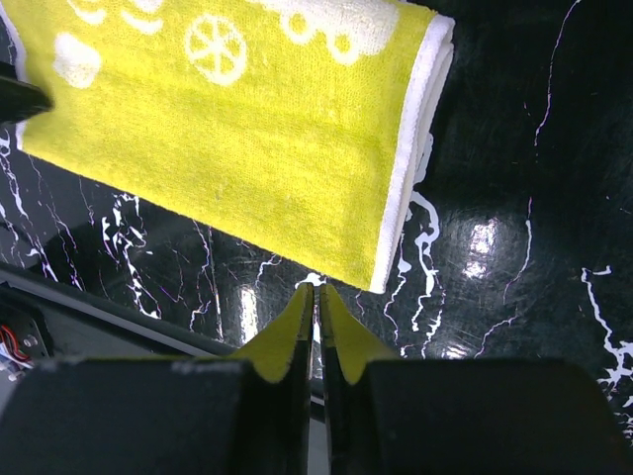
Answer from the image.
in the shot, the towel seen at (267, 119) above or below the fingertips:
above
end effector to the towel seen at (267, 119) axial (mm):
83
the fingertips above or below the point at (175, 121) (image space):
below
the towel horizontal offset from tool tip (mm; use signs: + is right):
-23
